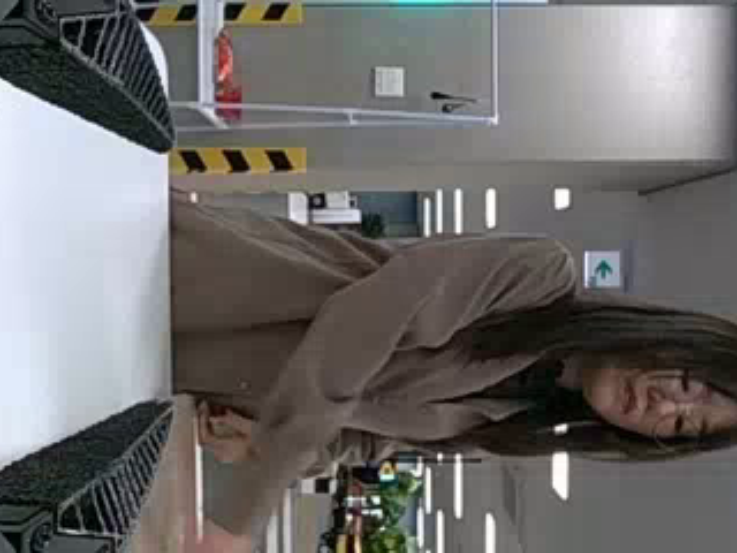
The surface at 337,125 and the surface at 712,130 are 1.62 m apart.
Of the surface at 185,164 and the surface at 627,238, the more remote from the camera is the surface at 627,238.
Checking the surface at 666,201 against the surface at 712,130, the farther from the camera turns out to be the surface at 666,201.
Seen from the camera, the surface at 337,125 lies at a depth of 2.01 m.
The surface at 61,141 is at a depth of 0.45 m.
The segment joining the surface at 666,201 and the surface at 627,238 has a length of 0.45 m.
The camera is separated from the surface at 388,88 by 2.13 m.
